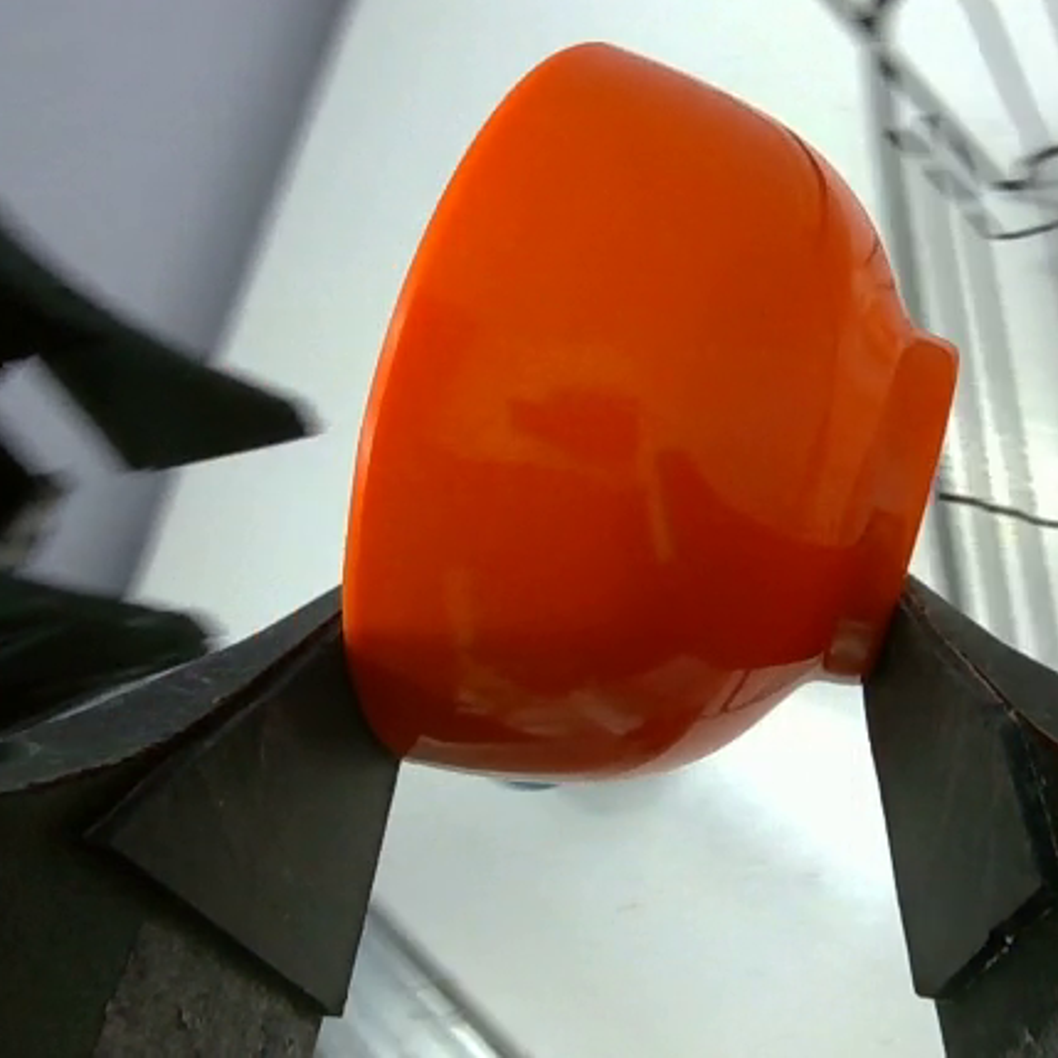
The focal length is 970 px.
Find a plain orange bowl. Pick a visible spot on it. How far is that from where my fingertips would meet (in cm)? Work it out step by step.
Where the fingertips would meet: at (637, 582), depth ≈ 14.9 cm
Plain orange bowl: at (657, 418), depth ≈ 10.3 cm
Forward = object depth − fingertip depth = 10.3 − 14.9 = -4.6 cm
Right of the fingertips ≈ 0.4 cm
Down from the fingertips ≈ -2.3 cm
Straight-line distance = √(forward² + right² + down²) = √((-4.6)² + 0.4² + (-2.3)²) = 5.2 cm
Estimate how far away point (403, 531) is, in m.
0.101
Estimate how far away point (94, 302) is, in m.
0.303
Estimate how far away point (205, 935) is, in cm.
8.5
